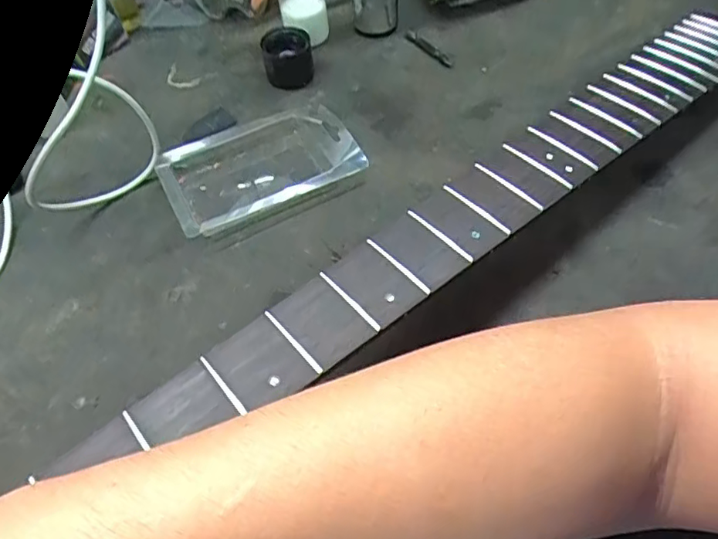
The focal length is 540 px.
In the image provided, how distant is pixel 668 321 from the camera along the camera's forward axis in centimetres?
23.2

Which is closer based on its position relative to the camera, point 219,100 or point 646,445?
point 646,445

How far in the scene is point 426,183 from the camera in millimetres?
389

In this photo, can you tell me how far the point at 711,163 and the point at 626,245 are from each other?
0.359ft

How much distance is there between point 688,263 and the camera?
1.122ft

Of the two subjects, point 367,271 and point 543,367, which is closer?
point 543,367

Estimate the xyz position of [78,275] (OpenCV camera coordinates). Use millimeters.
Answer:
(-189, 4, 365)

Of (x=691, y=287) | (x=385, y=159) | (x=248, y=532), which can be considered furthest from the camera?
(x=385, y=159)

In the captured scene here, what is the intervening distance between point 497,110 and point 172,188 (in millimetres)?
256

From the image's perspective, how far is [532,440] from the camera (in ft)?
0.648

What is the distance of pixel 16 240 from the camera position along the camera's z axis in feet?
1.240

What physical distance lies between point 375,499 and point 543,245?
224 millimetres

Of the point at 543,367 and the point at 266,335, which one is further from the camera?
the point at 266,335

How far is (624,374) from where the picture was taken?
8.34 inches

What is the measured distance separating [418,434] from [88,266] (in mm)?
276

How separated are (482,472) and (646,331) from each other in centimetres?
9.5

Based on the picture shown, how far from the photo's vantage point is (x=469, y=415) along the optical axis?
0.199 meters

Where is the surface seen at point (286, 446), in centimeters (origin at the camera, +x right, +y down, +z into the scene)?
(-2.5, 6.2, 18.9)

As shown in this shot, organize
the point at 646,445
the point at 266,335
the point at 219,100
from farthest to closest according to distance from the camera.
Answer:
the point at 219,100 > the point at 266,335 > the point at 646,445

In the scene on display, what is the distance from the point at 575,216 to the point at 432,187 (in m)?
0.098

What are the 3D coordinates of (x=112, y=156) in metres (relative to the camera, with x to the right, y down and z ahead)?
(-0.193, -0.088, 0.424)

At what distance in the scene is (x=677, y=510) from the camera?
0.731ft

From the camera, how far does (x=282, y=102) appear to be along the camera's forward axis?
1.452ft
